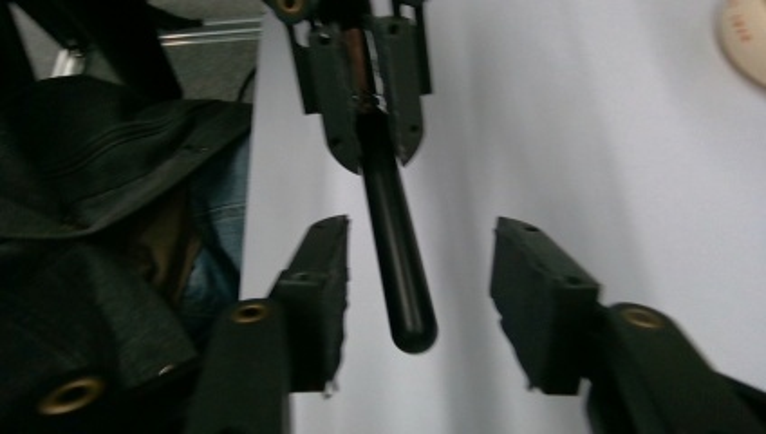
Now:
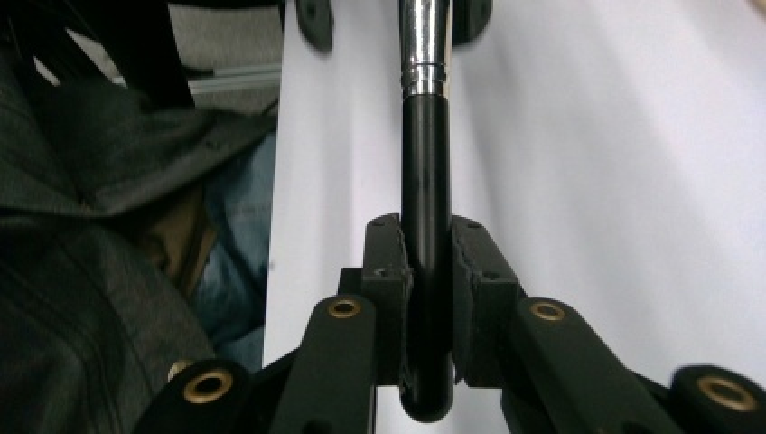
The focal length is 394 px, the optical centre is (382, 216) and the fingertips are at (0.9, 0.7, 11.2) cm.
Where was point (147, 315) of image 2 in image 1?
[135, 323]
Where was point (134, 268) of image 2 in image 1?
[120, 281]
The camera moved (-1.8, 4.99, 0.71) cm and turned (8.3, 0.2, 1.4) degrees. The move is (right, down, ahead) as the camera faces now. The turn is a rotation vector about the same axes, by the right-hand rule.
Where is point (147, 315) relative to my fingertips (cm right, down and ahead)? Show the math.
Match in image 1: (135, 323)
Lens distortion: small
Without the rotation = (135, 323) rotated by (-8.3, -0.2, -1.4) degrees = (123, 394)
Parallax in y = 394 - 315 = 79 px
Pixels from centre = 394 - 216 = 178 px
Depth = (focal length × move down - pixels from centre × move ahead) / parallax = (394 × 4.99 - 178 × 0.71) / 79 = (1966.06 - 126.38) / 79 = 1839.68 / 79 = 23.3 cm
Right of the camera = (x - centre x) × depth / focal length = (147 - 382) × 23.3 / 394 = -13.9 cm
Down from the camera = (y - centre y) × depth / focal length = (315 - 216) × 23.3 / 394 = 5.9 cm
Offset = (right, down, depth) - fingertips = (-13.9, 5.9, 23.3) - (0.9, 0.7, 11.2) = (-14.8, 5.2, 12.1) cm
Between the fingers? no
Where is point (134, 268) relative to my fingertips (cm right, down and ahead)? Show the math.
Match in image 1: (120, 281)
Lens distortion: small
Without the rotation = (120, 281) rotated by (-8.3, -0.2, -1.4) degrees = (111, 349)
Parallax in y = 349 - 268 = 81 px
Pixels from centre = 349 - 216 = 133 px
Depth = (focal length × move down - pixels from centre × move ahead) / parallax = (394 × 4.99 - 133 × 0.71) / 81 = (1966.06 - 94.43) / 81 = 1871.63 / 81 = 23.1 cm
Right of the camera = (x - centre x) × depth / focal length = (134 - 382) × 23.1 / 394 = -14.5 cm
Down from the camera = (y - centre y) × depth / focal length = (268 - 216) × 23.1 / 394 = 3.0 cm
Offset = (right, down, depth) - fingertips = (-14.5, 3.0, 23.1) - (0.9, 0.7, 11.2) = (-15.4, 2.3, 11.9) cm
Between the fingers? no
